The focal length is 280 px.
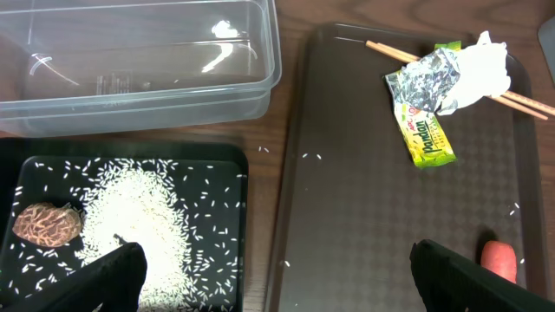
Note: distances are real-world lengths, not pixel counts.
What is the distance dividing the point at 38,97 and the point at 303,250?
1.202 ft

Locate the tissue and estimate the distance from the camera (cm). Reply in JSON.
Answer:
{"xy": [477, 69], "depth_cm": 33.3}

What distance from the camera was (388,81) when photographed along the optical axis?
351 millimetres

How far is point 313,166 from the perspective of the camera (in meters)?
0.33

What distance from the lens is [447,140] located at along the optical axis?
33.8 cm

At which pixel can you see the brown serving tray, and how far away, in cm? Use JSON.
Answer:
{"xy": [364, 199], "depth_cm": 32.7}

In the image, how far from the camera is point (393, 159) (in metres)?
0.34

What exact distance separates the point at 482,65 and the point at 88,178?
1.580 feet

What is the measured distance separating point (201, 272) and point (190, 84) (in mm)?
223

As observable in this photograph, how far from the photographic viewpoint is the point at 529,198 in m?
0.34

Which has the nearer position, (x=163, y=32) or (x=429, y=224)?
(x=429, y=224)

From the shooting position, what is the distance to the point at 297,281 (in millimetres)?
300

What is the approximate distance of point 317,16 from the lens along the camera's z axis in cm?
38.9

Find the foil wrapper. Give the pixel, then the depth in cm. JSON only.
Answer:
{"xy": [425, 130], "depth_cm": 34.2}

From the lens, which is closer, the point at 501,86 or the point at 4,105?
the point at 4,105

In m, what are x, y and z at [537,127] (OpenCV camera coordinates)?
(0.335, -0.038, 0.363)

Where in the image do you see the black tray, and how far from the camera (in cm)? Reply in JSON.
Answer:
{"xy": [218, 156], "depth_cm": 33.0}

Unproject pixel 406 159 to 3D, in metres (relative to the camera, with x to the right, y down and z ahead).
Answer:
(0.153, 0.003, 0.341)

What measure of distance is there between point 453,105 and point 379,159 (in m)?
0.12

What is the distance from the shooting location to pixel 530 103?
355 millimetres

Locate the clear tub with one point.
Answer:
[131, 52]
